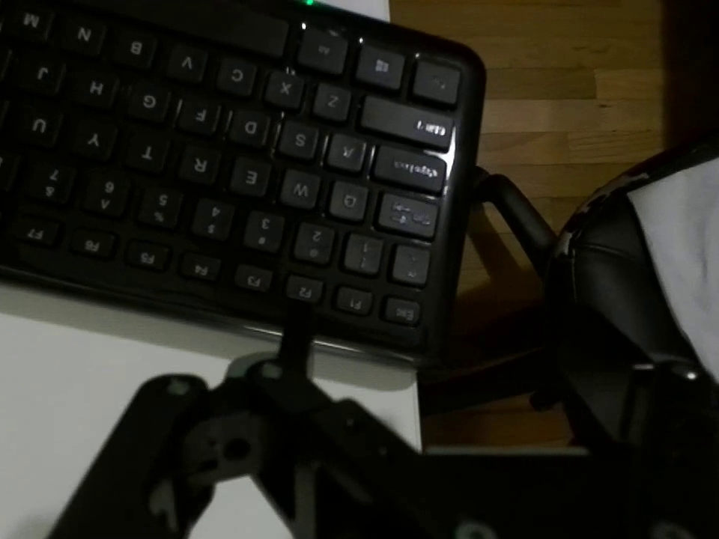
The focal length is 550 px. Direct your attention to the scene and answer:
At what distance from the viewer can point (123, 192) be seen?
19.4cm

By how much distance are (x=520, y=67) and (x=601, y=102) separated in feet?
0.574

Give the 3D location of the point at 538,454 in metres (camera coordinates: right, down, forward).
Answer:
(0.031, 0.033, 0.098)

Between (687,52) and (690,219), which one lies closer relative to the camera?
(690,219)

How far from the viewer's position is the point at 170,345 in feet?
0.704

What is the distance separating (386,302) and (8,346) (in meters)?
0.144

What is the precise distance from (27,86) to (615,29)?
118.3cm

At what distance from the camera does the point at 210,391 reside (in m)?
0.115

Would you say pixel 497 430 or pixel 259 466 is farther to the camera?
pixel 497 430

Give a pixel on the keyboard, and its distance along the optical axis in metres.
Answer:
(151, 150), 0.198 metres

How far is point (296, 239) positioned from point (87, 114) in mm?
89

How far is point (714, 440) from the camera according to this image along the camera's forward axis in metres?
0.093

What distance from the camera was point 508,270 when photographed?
1.024 metres

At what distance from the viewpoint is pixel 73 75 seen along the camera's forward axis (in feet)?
0.644

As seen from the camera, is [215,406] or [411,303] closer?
[215,406]

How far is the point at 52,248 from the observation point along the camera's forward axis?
18.8 centimetres

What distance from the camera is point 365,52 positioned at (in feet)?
0.728

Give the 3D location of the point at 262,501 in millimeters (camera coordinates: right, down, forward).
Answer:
(-37, 89, 209)
